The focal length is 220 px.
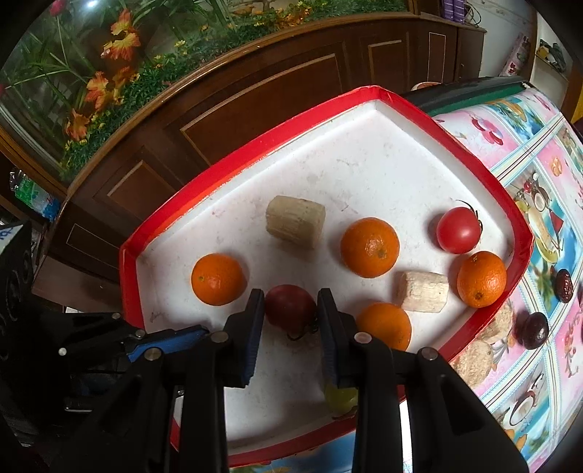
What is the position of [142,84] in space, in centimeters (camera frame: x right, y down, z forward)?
(-47.5, -50.4, 47.7)

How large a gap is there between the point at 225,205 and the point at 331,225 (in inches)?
3.56

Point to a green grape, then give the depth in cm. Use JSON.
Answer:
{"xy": [341, 398], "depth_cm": 9.2}

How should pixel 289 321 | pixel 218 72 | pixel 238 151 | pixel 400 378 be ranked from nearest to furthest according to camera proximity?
pixel 400 378 → pixel 289 321 → pixel 238 151 → pixel 218 72

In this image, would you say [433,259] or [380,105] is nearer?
[433,259]

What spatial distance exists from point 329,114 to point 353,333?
174 mm

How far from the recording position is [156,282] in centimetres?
17.1

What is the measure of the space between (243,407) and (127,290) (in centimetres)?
12.7

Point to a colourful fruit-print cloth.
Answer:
(547, 153)

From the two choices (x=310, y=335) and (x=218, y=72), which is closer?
(x=310, y=335)

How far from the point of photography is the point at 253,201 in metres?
0.18

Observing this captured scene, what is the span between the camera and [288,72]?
0.64 meters

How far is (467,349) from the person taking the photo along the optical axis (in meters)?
0.08

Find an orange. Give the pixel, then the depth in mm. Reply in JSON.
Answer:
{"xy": [218, 278], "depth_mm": 126}

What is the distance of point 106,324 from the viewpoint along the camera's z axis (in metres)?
0.10

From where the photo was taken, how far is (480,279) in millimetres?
90

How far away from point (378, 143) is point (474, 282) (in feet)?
0.44

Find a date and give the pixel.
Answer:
(564, 286)

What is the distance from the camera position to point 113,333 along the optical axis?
101mm

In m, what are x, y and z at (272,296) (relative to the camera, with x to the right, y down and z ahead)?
(-0.009, 0.030, 0.116)

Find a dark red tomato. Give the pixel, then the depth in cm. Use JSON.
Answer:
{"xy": [290, 307], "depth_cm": 11.0}

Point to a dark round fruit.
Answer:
[535, 330]

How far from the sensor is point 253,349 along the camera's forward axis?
7.8cm
